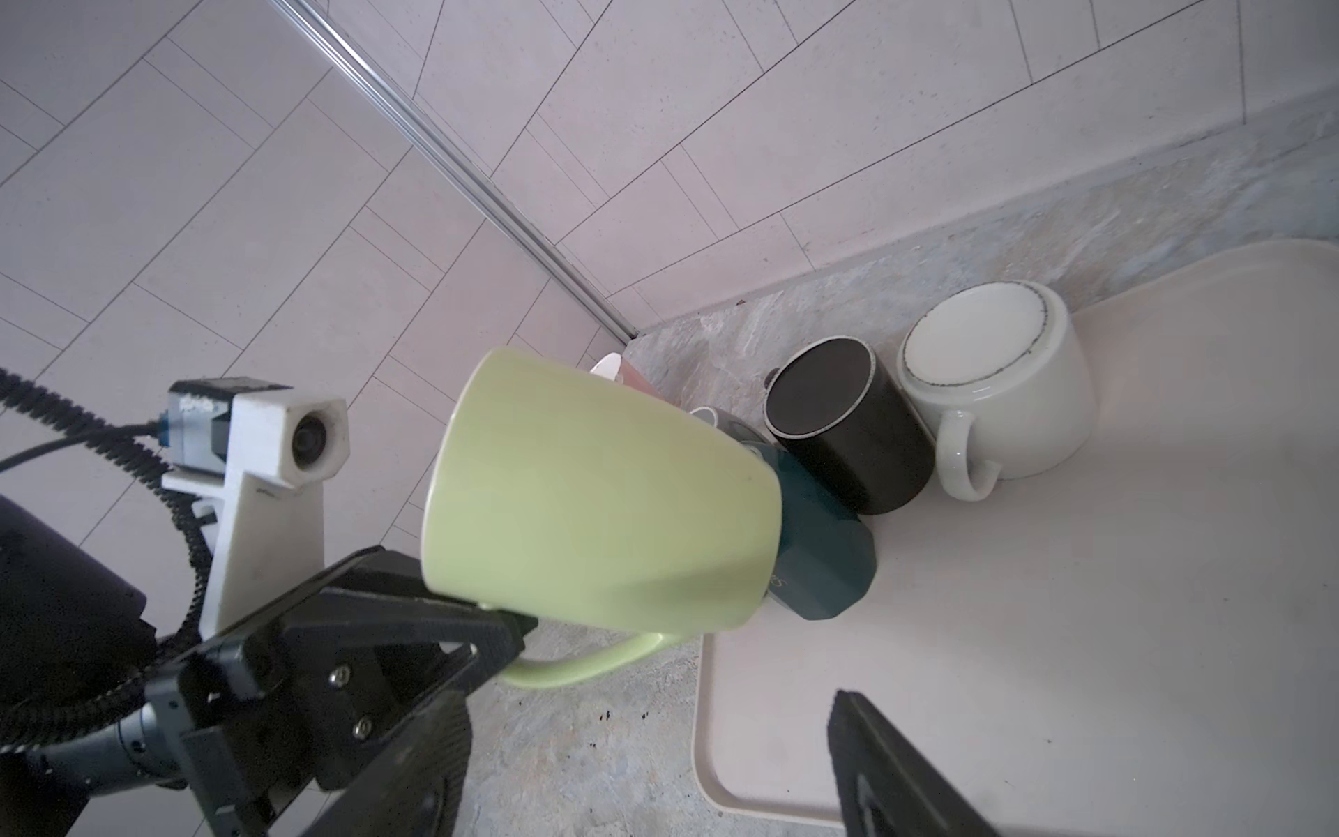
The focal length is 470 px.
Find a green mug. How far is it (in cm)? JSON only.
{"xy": [602, 515], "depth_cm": 13.6}
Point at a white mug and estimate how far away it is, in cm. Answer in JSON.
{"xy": [992, 367], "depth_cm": 24.3}
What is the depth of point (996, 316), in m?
0.256
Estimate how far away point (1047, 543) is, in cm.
25.7
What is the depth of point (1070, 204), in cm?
36.0
